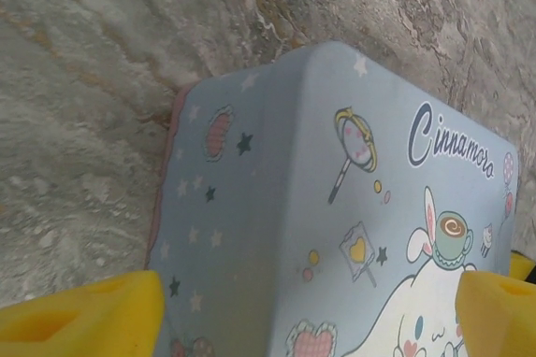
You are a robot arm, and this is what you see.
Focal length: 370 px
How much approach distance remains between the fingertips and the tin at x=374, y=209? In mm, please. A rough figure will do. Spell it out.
twenty millimetres
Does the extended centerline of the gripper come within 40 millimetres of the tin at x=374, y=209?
yes
